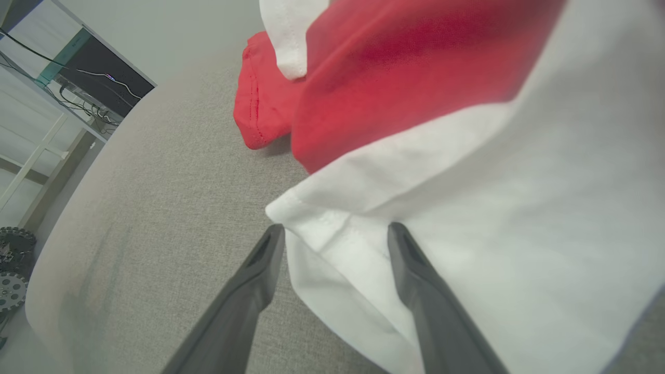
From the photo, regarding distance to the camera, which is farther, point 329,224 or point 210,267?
point 210,267

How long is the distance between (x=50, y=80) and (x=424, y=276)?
1795 mm

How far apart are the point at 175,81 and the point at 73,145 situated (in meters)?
2.18

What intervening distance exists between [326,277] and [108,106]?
1757 mm

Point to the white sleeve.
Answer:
(468, 208)

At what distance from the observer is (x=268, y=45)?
21.4 centimetres

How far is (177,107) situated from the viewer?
0.33 m

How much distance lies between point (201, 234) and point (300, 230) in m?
0.10

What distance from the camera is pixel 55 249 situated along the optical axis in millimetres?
344

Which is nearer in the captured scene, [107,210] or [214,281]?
[214,281]

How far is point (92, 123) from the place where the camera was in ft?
4.62

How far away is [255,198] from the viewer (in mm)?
171

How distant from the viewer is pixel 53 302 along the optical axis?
28.2 cm

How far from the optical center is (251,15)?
0.62 m

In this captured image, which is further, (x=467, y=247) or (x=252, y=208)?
(x=252, y=208)

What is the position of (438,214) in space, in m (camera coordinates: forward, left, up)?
(0.105, -0.043, -0.002)

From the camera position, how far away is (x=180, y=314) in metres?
0.17

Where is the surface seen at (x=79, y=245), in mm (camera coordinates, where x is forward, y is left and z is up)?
(297, 305, -44)
